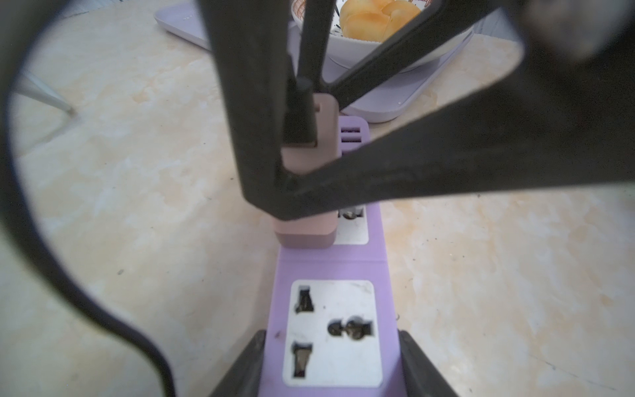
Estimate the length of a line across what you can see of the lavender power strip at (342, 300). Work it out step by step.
True size ≈ 4.4 cm
Edge pixels: (272, 300), (392, 300)
Apparent size = 392 - 272 = 120 px
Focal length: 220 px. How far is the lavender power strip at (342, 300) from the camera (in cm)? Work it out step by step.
Depth = focal length * true size / apparent size = 220 * 4.4 / 120 = 8.1 cm
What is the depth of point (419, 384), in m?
0.065
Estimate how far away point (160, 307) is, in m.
0.106
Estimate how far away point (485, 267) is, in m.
0.126
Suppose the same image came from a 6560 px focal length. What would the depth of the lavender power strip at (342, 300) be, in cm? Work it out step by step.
Depth = focal length * true size / apparent size = 6560 * 4.4 / 120 = 240.5 cm
